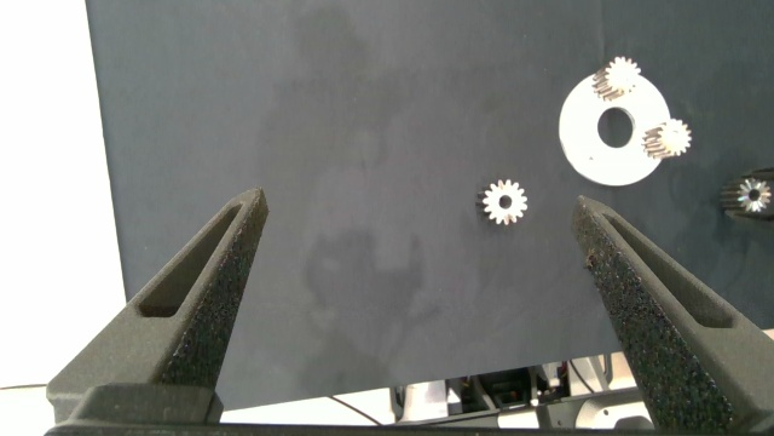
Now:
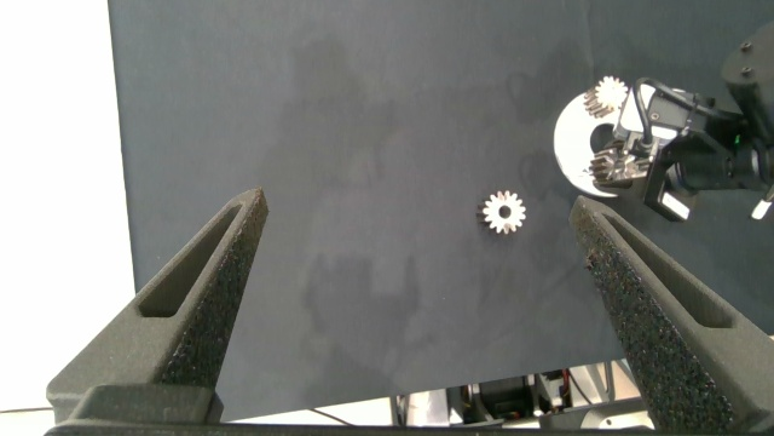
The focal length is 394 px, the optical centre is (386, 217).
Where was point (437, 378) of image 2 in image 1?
[434, 370]
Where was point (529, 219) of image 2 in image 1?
[530, 210]
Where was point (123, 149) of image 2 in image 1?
[105, 134]
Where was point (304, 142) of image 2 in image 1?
[295, 127]
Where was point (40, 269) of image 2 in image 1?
[24, 260]
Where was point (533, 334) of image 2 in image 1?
[532, 326]
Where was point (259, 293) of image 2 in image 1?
[251, 284]
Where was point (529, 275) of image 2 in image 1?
[529, 266]
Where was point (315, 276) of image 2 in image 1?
[308, 267]
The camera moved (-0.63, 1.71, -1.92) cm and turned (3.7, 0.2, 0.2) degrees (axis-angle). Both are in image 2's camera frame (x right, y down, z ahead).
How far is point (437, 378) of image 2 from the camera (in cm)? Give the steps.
In image 1: (434, 370)
Lens distortion: small
Corrected for the turn = (434, 370) rotated by (-3.7, -0.2, -0.2) degrees = (435, 400)
Shift in y = 400 - 378 = 22 px
Pixels from centre = 400 - 217 = 183 px
Depth = (focal length * move down - pixels from centre * move ahead) / shift = (394 * 1.71 - 183 * (-1.92)) / 22 = (673.74 - (-351.36)) / 22 = 1025.1 / 22 = 46.6 cm
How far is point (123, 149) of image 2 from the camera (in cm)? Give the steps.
In image 1: (105, 134)
Lens distortion: small
Corrected for the turn = (105, 134) rotated by (-3.7, -0.2, -0.2) degrees = (106, 161)
Shift in x = 106 - 123 = -17 px
Pixels from centre = 106 - 386 = -280 px
Depth = (focal length * move right - pixels from centre * move ahead) / shift = (394 * (-0.63) - (-280) * (-1.92)) / (-17) = (-248.22 - 537.6) / (-17) = -785.82 / (-17) = 46.2 cm
